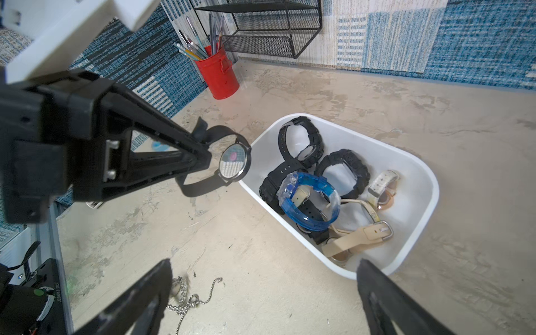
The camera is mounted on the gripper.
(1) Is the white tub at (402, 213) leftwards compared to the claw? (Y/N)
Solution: N
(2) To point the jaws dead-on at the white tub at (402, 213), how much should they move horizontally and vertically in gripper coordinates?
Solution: right by 0.186 m, then down by 0.080 m
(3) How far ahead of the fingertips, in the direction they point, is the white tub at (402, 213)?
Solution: about 0.141 m
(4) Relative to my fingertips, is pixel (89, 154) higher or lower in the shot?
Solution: higher
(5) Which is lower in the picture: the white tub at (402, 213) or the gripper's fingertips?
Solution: the gripper's fingertips
